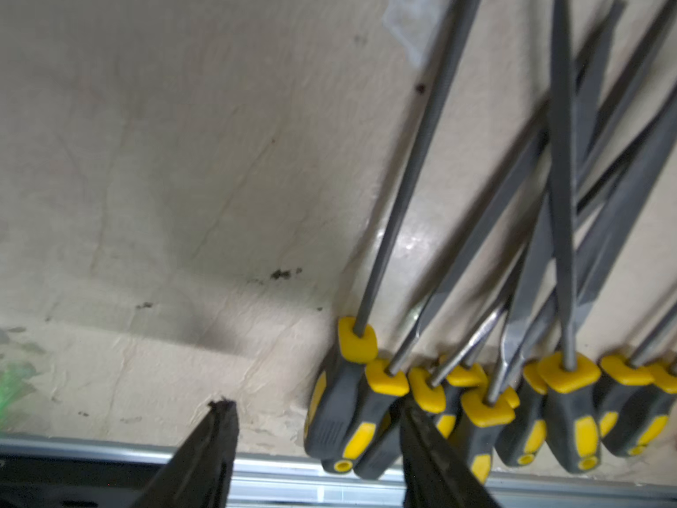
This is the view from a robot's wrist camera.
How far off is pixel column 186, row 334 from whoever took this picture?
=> Roughly 9.9 cm
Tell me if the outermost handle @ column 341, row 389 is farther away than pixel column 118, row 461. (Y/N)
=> N
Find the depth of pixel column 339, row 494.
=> Roughly 17.5 cm
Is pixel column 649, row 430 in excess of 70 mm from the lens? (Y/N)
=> Y
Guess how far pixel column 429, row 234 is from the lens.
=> Roughly 9.3 cm
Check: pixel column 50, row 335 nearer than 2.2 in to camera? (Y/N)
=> N
